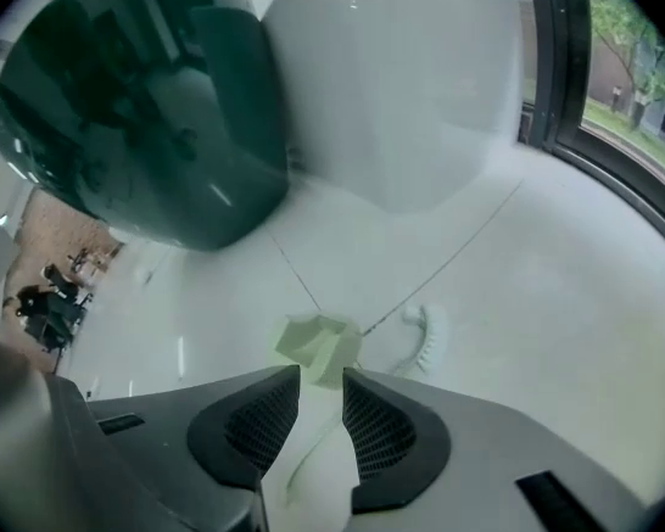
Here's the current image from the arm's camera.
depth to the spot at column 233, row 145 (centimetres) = 40.9
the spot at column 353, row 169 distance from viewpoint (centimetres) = 47.5
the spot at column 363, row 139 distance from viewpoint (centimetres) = 37.2
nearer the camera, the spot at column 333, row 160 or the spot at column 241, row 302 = spot at column 241, row 302
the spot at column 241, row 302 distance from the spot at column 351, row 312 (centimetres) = 29.1
